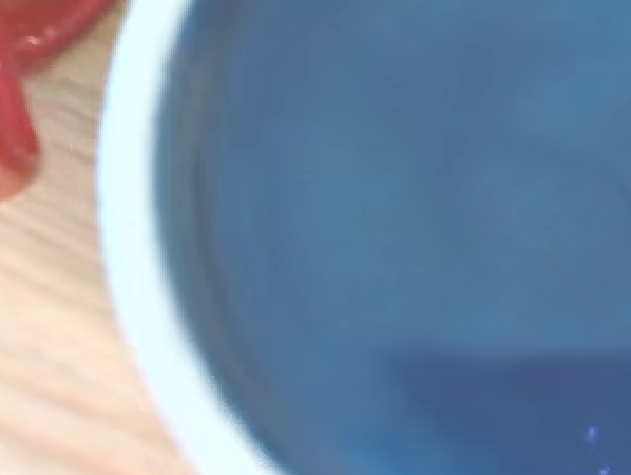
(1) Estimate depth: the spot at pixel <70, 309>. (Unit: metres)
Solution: Approximately 0.201 metres.
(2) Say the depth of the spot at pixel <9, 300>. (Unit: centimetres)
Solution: Approximately 20.1 centimetres.
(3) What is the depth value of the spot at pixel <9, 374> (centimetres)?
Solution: Approximately 20.1 centimetres.
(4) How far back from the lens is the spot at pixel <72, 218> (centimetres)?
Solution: Approximately 20.2 centimetres.
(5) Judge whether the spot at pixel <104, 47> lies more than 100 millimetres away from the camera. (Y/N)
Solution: Y.
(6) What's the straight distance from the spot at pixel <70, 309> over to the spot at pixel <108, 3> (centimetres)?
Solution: Approximately 4.9 centimetres.
